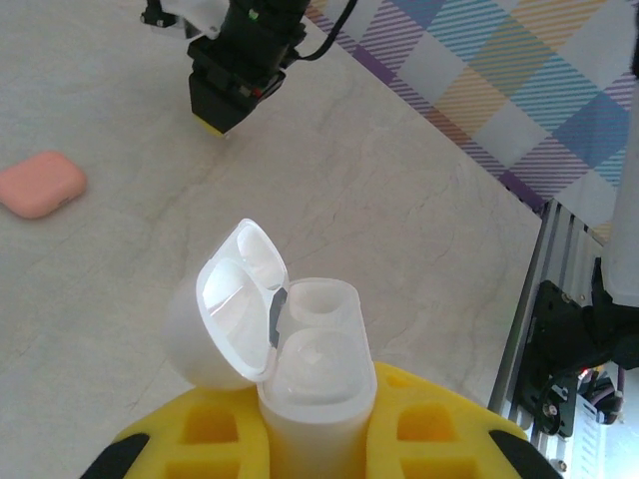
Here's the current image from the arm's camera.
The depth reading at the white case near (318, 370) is 72 mm.
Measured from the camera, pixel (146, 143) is 386 mm away.
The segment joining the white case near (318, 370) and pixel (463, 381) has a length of 377 mm.
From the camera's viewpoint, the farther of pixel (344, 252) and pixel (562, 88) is pixel (562, 88).
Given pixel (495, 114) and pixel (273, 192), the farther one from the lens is pixel (495, 114).
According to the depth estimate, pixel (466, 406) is 66 mm from the camera.
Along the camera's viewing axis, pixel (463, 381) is 396 mm out.
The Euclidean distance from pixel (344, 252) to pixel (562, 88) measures 452 mm.
